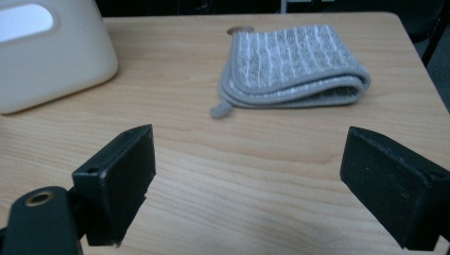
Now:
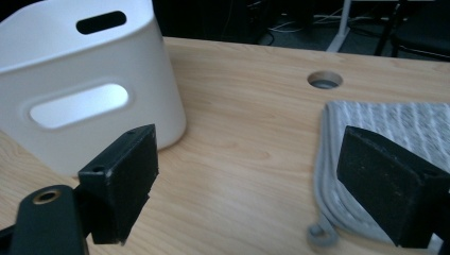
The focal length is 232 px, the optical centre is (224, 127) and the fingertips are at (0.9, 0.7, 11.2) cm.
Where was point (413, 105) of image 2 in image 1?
[294, 29]
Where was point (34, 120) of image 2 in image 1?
out of view
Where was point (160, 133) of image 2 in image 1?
[91, 64]
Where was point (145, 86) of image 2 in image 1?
[69, 11]
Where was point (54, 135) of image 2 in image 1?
out of view
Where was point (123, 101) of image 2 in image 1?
[49, 26]
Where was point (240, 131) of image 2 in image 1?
[167, 67]
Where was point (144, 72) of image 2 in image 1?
out of view
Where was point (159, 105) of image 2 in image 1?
[85, 34]
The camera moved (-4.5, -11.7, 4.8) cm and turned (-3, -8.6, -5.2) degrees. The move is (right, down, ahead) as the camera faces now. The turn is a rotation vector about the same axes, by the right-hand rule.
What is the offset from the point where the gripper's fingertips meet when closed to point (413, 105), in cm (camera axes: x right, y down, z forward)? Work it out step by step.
Same point in image 1: (294, 29)
Lens distortion: small
Without the rotation = (294, 29) rotated by (3, 8.6, 5.2) degrees = (347, 17)
Shift in y = 17 - 105 = -88 px
Pixels from centre = 17 - 127 = -110 px
Depth = (focal length * move down - pixels from centre * move ahead) / shift = (232 * (-11.7) - (-110) * 4.8) / (-88) = (-2714.4 - (-528)) / (-88) = -2186.4 / (-88) = 24.8 cm
Right of the camera: about 20.4 cm
Down from the camera: about -2.3 cm
From the fingertips = (right, down, depth) - fingertips = (20.4, -2.3, 24.8) - (0.9, 0.7, 11.2) = (19.5, -3.0, 13.6) cm
Between the fingers? no
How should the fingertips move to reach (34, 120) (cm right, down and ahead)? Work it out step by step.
Same point in image 1: out of view, so can't triangulate
Depth: about 20.9 cm
Right of the camera: about -17.4 cm
Down from the camera: about -0.6 cm
From the fingertips = (right, down, depth) - fingertips = (-17.4, -0.6, 20.9) - (0.9, 0.7, 11.2) = (-18.3, -1.3, 9.7) cm
Between the fingers? no
